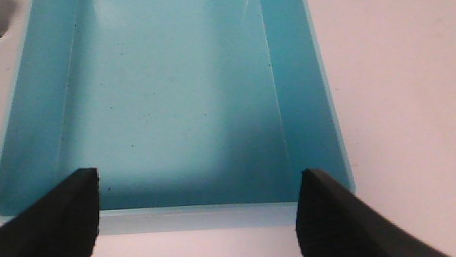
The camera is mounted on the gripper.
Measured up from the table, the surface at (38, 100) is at 54 mm.
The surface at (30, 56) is 81 mm above the table.
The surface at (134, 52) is 0 mm above the table.
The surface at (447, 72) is 0 mm above the table.
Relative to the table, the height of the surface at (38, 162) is 37 mm.
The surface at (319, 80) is 99 mm above the table.
